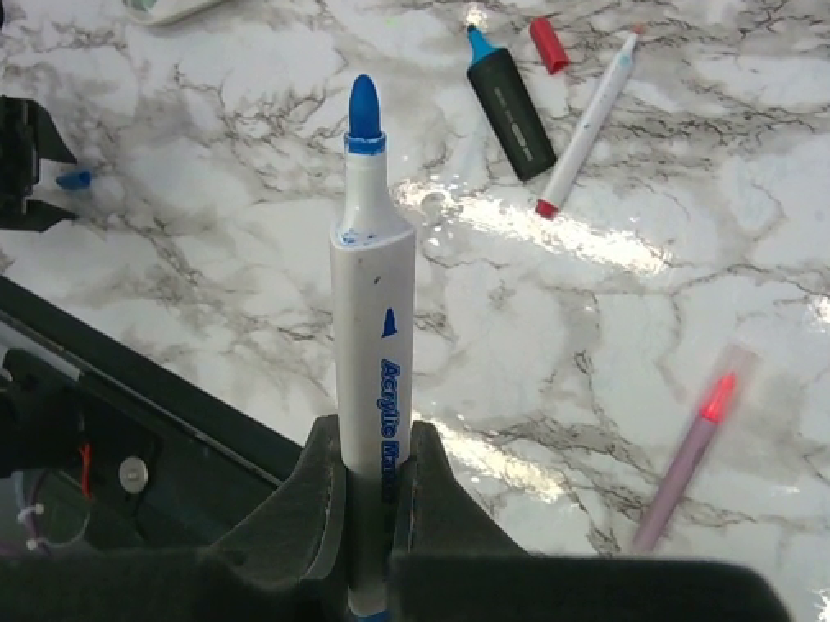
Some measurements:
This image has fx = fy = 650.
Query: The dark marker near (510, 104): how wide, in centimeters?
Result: Approx. 2.8 cm.
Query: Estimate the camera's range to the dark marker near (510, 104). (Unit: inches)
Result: Approx. 14.3 in.
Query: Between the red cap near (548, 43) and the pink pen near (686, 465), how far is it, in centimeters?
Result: Approx. 24.1 cm.
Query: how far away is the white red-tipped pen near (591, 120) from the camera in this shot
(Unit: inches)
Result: Approx. 13.7 in.
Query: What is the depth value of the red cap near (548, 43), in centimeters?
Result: Approx. 35.9 cm.
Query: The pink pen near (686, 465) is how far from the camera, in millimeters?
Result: Approx. 326 mm.
